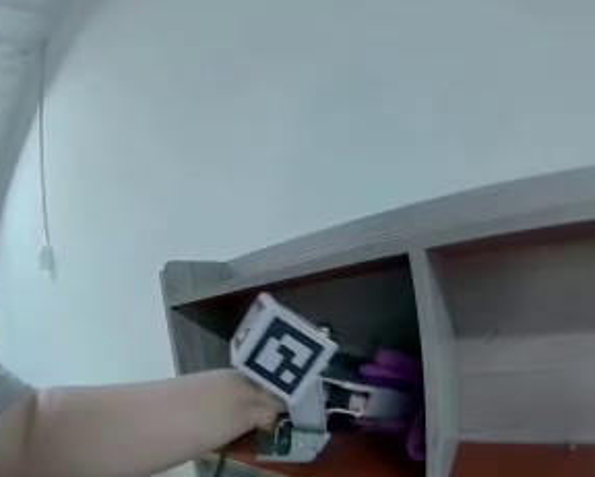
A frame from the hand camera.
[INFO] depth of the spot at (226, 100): 21.8 in
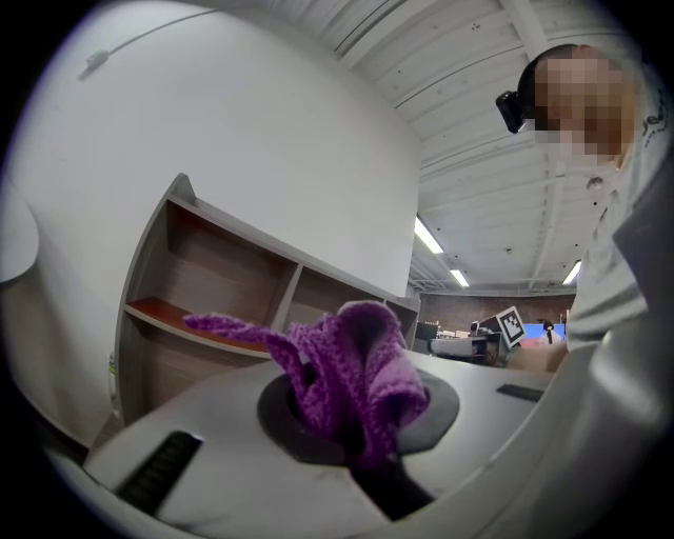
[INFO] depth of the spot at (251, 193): 16.2 in
